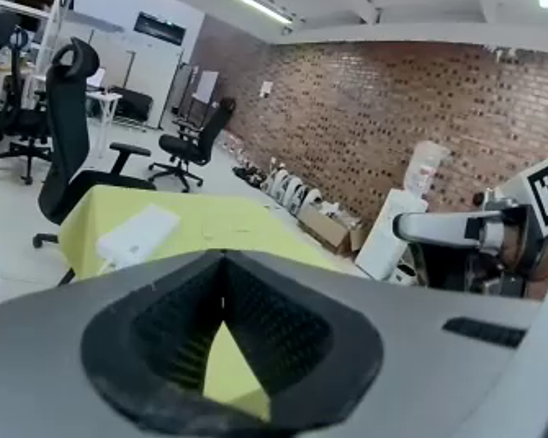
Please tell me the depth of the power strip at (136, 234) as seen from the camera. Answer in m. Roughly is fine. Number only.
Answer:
0.5
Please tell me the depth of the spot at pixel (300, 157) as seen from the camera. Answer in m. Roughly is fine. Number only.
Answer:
3.5
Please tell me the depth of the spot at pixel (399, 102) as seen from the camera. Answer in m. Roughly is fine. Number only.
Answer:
2.5
